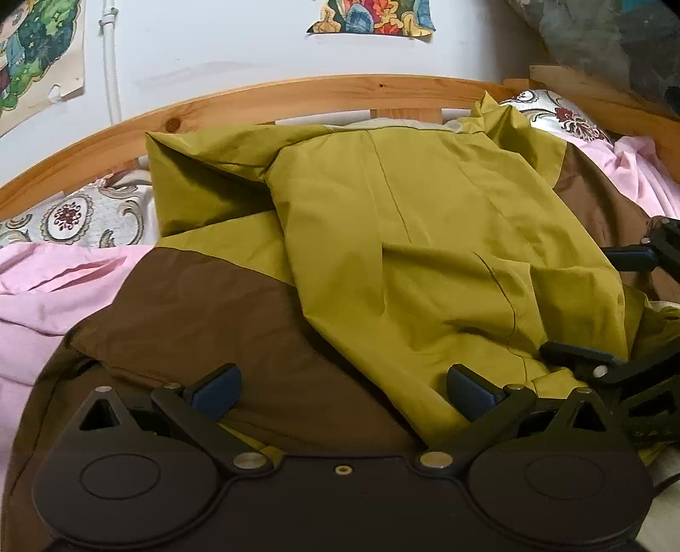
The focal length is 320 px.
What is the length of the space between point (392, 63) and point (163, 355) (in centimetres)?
53.2

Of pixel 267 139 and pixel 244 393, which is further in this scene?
pixel 267 139

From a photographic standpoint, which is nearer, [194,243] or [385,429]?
[385,429]

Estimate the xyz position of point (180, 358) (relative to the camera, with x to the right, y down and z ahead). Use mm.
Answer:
(-87, 36, 149)

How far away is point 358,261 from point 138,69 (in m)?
0.448

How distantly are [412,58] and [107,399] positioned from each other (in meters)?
0.597

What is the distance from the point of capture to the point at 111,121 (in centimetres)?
31.6

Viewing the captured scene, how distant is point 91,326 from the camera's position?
0.541ft

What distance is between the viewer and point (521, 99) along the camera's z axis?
361 mm

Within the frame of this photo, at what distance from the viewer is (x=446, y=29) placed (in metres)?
0.417

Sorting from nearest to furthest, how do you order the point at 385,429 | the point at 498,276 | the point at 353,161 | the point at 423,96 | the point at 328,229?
the point at 385,429
the point at 498,276
the point at 328,229
the point at 353,161
the point at 423,96

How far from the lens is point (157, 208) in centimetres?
23.9

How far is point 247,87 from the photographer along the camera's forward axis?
327 mm

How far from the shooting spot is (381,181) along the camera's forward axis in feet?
0.657

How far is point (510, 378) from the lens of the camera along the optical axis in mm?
141

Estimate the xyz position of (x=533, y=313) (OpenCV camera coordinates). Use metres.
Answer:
(0.102, 0.012, 0.150)

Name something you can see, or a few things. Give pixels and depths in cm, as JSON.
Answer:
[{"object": "patterned sheet", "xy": [85, 212], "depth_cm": 25.1}, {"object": "brown cloth", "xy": [204, 314], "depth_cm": 17.6}, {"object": "wooden bed rail", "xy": [340, 91], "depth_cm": 36.5}, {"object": "olive-green garment", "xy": [425, 254], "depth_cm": 16.3}]
